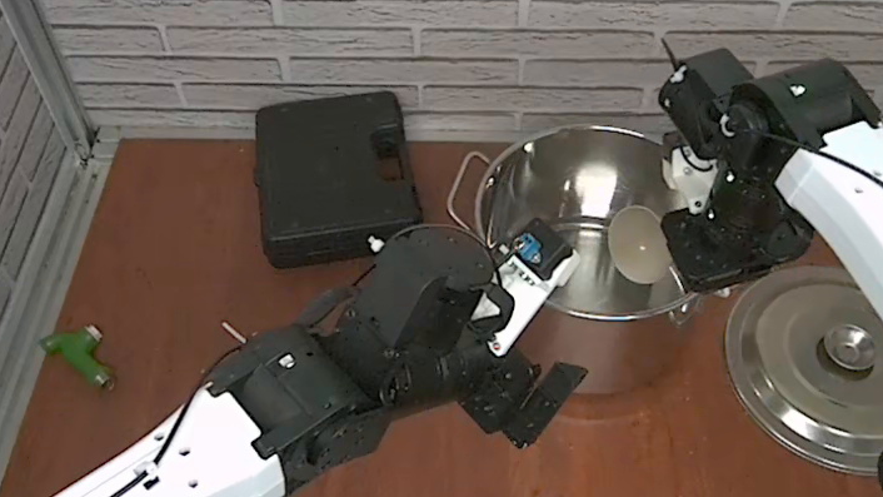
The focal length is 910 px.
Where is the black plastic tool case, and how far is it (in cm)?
(315, 159), 114.9 cm
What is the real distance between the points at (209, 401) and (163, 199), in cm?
72.8
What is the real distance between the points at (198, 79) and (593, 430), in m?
0.682
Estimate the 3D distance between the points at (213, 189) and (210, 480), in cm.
75.6
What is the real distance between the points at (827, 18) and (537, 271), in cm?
71.2
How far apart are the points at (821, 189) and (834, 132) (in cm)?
4.0
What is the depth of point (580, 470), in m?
0.939
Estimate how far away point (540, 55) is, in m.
1.163
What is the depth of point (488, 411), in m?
0.639
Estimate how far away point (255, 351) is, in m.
0.517
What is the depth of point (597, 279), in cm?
110.0
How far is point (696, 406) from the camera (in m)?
0.988
